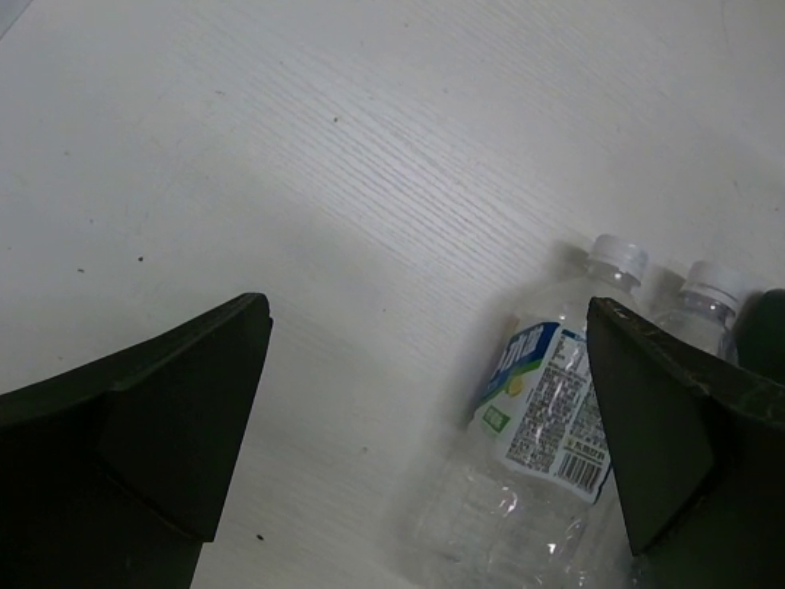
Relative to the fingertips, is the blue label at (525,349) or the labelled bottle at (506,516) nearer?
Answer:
the blue label
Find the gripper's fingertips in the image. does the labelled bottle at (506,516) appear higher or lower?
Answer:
lower
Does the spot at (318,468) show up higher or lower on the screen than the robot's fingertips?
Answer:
lower
